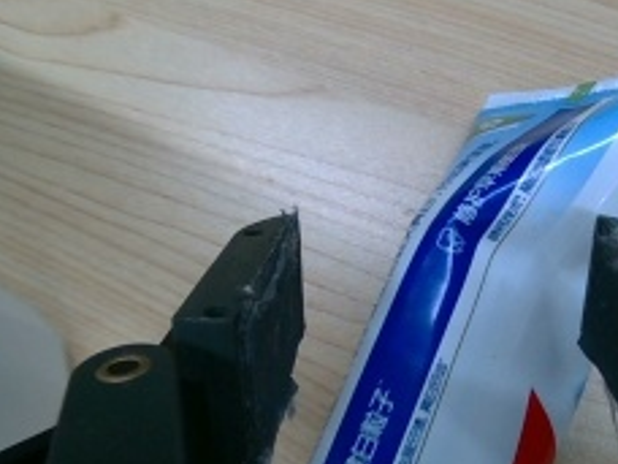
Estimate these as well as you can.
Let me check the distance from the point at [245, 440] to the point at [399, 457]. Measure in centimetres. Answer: Roughly 3.0 cm
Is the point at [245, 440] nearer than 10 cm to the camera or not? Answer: Yes
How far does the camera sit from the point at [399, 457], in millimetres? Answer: Roughly 93 mm
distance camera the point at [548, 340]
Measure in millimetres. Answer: Roughly 92 mm
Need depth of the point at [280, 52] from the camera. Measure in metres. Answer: Roughly 0.168 m
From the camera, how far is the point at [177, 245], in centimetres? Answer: Roughly 15.2 cm
